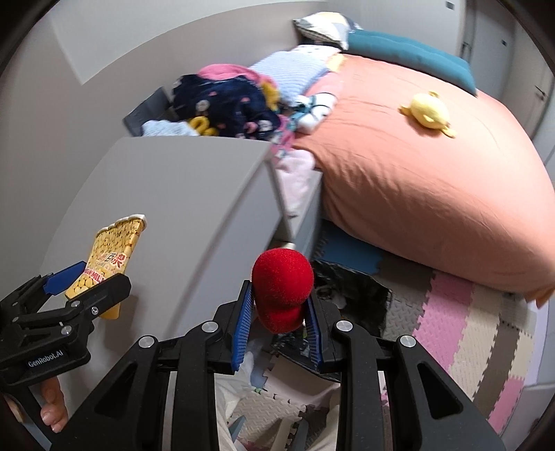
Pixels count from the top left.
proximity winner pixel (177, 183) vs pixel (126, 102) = Pixel (177, 183).
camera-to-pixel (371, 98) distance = 0.774 m.
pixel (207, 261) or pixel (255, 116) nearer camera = Pixel (207, 261).
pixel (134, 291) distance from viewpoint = 0.215 m.
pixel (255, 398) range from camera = 0.703 m.
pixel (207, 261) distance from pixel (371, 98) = 0.996 m.
